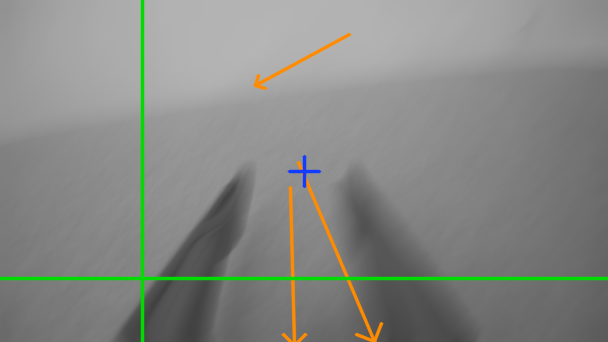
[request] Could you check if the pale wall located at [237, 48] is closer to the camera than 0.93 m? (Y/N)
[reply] Y
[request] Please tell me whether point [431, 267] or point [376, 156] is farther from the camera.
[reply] point [376, 156]
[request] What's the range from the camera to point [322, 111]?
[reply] 0.234 m
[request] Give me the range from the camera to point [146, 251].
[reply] 0.121 m
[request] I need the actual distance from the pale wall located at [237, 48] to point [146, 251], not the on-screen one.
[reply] 0.422 m
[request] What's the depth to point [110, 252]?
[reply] 0.122 m
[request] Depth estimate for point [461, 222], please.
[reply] 0.123 m
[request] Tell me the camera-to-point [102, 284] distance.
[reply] 0.109 m
